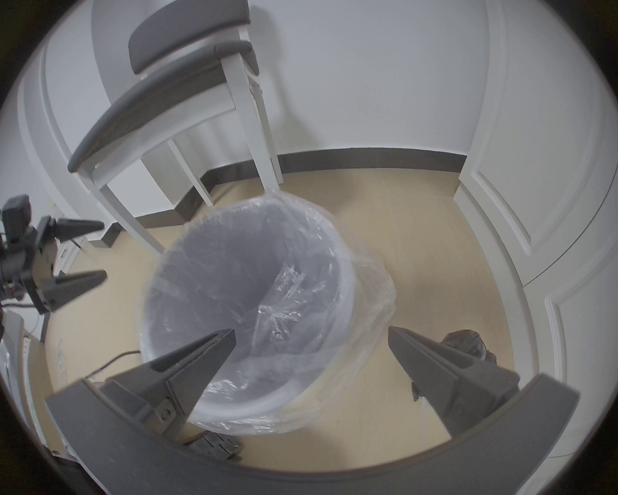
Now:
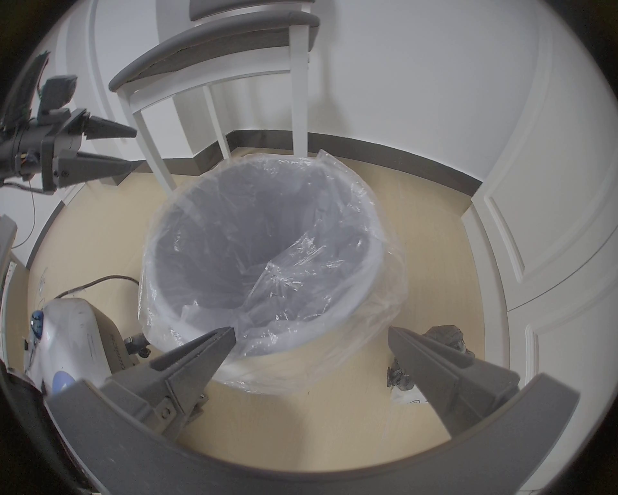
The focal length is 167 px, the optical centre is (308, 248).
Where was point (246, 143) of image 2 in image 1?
[223, 179]
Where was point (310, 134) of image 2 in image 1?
[281, 157]
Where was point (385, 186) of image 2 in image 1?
[369, 188]
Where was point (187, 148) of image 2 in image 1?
[166, 201]
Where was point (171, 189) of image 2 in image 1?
[158, 251]
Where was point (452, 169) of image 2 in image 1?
[431, 151]
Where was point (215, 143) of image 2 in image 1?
[192, 188]
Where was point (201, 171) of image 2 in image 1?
[184, 220]
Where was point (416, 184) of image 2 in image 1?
[400, 177]
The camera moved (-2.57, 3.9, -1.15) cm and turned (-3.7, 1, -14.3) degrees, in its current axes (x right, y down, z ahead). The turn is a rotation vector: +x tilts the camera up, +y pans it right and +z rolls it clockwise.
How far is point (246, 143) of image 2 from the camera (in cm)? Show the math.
Match in image 1: (223, 179)
Lens distortion: too large to triangulate
Estimated depth: about 73.3 cm
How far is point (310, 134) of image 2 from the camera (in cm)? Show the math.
Match in image 1: (281, 157)
Lens distortion: too large to triangulate
Estimated depth: about 63.7 cm
